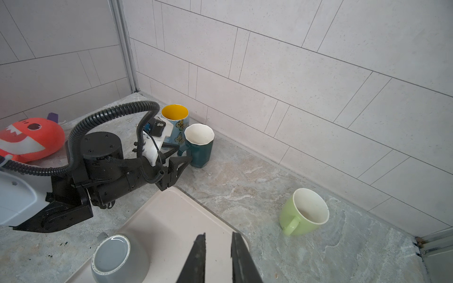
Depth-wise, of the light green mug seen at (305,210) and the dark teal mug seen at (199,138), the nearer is the light green mug.
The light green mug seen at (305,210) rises 104 mm from the work surface.
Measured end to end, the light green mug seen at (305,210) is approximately 117 mm.
